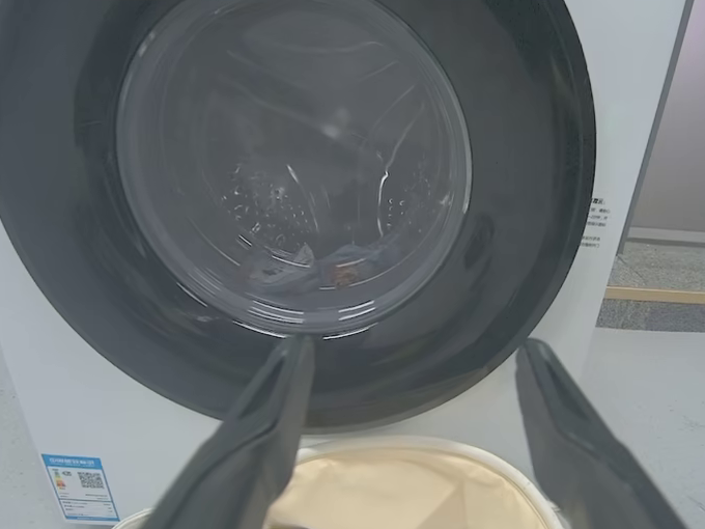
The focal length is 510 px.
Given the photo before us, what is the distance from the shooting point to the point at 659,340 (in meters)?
1.071

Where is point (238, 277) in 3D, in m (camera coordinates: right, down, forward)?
(-0.110, 0.013, 0.524)

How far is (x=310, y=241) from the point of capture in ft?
1.684

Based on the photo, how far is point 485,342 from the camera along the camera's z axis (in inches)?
17.90

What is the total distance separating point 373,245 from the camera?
500 mm

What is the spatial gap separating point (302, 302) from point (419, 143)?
0.667 feet

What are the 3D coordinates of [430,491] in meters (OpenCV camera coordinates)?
(0.086, 0.252, 0.544)

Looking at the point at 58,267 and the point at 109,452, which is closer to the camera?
the point at 58,267

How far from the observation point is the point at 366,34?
399mm

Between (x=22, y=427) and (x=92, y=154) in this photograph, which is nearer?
(x=92, y=154)

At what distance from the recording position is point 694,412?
0.854 meters

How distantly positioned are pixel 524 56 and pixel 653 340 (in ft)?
3.180

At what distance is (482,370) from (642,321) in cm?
88.8

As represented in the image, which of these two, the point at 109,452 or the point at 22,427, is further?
the point at 22,427

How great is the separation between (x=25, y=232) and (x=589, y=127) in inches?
17.77

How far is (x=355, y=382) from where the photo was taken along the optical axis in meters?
0.483

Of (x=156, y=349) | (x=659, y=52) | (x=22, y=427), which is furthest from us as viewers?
(x=22, y=427)

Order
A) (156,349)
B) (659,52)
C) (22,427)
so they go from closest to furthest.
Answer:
(659,52) < (156,349) < (22,427)

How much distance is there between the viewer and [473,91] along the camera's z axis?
382 millimetres

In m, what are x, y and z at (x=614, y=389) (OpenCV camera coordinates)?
(0.512, 0.245, 0.921)

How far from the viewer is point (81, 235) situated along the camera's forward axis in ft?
1.488

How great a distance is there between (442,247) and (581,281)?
0.460 ft

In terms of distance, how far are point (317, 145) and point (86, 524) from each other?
0.577m
